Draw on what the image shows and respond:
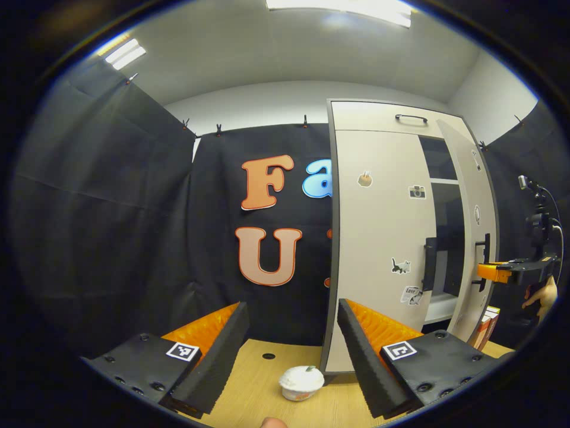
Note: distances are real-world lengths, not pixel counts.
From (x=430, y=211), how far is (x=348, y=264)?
266mm

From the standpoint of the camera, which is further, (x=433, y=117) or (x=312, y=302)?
(x=312, y=302)

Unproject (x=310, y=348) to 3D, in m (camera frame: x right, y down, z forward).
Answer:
(0.126, 0.784, 0.738)

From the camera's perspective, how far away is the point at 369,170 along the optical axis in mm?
444

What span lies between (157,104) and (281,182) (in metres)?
0.814

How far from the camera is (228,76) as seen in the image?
1.575 meters

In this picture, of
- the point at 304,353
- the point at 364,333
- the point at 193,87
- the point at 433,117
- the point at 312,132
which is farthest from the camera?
the point at 193,87

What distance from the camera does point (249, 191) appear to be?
976mm

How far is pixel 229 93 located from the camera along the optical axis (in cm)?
172.7

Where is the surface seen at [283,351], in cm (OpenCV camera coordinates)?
(-1.4, 78.1, 72.2)

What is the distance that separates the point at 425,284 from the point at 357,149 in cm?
43.0

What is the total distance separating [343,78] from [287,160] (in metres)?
1.565

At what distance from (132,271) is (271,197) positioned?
754mm

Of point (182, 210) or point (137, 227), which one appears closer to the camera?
point (137, 227)

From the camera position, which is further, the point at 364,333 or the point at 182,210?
the point at 182,210

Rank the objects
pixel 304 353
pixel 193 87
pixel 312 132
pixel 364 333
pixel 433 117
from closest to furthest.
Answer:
pixel 364 333 < pixel 433 117 < pixel 304 353 < pixel 312 132 < pixel 193 87

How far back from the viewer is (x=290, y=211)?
0.934 metres

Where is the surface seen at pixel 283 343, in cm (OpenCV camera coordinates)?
(-1.5, 80.9, 81.7)

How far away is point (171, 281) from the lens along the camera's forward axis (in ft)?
2.328

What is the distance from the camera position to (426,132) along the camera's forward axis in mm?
420

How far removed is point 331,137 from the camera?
0.487m

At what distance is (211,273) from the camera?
35.46 inches

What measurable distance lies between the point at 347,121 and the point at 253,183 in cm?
61.7
